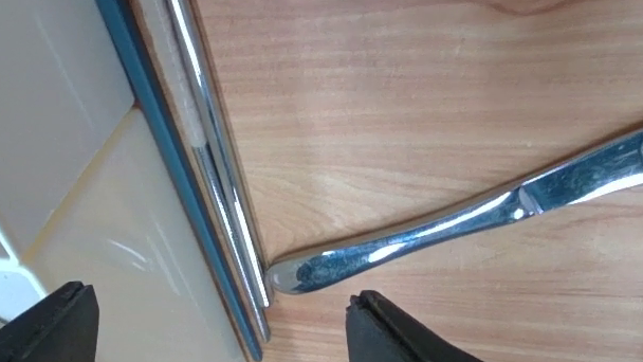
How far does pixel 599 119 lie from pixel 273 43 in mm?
84

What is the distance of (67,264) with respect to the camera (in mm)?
174

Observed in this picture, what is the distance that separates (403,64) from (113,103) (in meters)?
0.083

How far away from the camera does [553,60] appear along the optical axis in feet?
0.569

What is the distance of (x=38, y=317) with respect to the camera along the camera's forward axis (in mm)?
112

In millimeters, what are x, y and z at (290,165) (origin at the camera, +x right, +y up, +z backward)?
(-11, 5, -217)

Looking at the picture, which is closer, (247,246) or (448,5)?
(448,5)

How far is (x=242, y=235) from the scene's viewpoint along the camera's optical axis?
0.240 meters

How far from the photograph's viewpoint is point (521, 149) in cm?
19.2

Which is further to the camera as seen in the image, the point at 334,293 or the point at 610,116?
the point at 334,293

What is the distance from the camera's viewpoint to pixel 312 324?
270mm

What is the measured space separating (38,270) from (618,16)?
14.7 centimetres

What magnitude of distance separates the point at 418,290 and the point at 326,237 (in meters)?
0.037

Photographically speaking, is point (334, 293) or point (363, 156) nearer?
point (363, 156)

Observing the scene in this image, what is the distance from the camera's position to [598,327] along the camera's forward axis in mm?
230

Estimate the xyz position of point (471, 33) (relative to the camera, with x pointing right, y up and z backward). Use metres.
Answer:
(0.035, 0.035, -0.173)

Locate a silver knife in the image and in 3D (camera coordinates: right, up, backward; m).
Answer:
[586,168], at (0.068, 0.003, -0.191)

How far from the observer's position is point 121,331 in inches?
7.85
